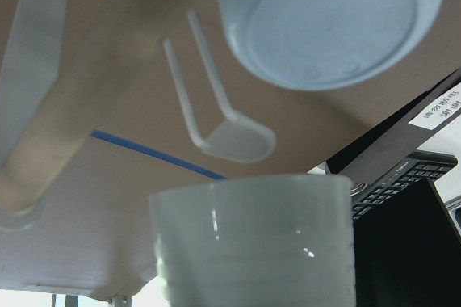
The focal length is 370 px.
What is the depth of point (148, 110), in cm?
32.6
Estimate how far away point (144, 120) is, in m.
0.336
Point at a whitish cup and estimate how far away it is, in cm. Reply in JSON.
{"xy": [251, 261], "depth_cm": 9.5}
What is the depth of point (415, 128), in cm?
48.6
